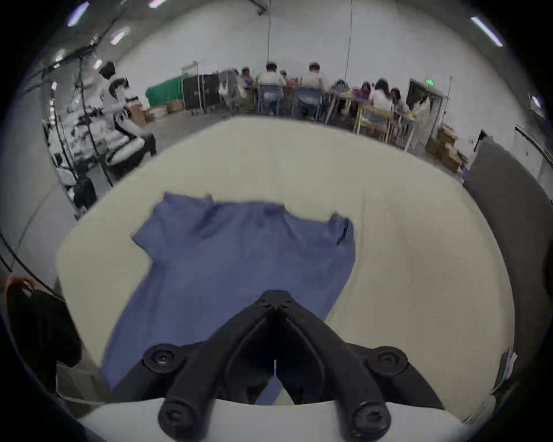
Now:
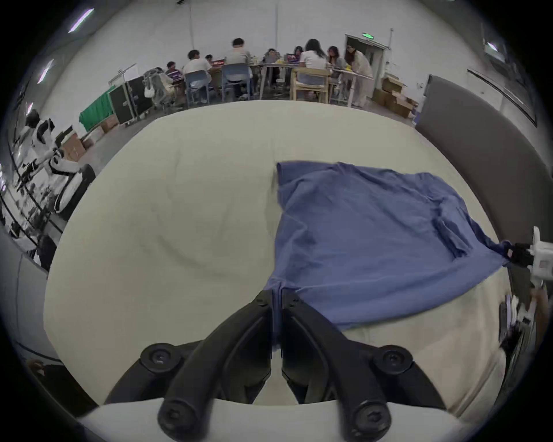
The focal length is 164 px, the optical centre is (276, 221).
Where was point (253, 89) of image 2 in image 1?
[320, 114]
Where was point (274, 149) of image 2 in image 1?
[365, 178]
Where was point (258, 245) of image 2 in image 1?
[365, 252]
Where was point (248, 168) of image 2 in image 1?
[348, 188]
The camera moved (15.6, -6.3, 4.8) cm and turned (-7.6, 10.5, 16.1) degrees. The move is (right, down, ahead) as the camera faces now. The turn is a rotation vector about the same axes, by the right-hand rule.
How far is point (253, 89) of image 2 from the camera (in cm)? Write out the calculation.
Same point in image 1: (320, 114)
Lens distortion: too large to triangulate
Depth: about 236.6 cm
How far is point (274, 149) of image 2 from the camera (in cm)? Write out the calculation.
Same point in image 1: (365, 178)
Lens distortion: too large to triangulate
Depth: about 45.3 cm
